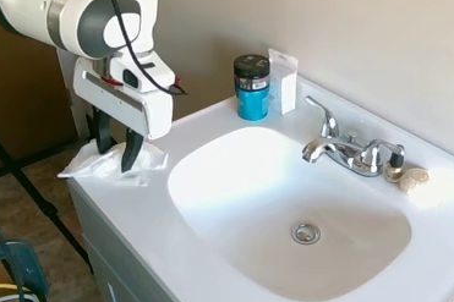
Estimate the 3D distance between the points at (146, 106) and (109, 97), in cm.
9.4
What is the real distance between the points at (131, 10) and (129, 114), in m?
0.180
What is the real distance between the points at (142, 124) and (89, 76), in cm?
13.6
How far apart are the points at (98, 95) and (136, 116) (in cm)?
9.2
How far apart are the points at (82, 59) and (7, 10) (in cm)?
17.2
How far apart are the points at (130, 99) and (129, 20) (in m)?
0.147
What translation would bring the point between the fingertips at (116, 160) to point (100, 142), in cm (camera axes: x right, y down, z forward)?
-2.5, -3.2, -0.6
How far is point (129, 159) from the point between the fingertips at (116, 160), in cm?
5.3
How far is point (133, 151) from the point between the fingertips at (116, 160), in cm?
6.4
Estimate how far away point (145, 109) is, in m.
0.712
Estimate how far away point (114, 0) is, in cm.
60.4
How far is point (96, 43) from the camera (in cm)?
59.7
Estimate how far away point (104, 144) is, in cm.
82.8
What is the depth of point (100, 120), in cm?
79.9
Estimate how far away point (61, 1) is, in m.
0.582
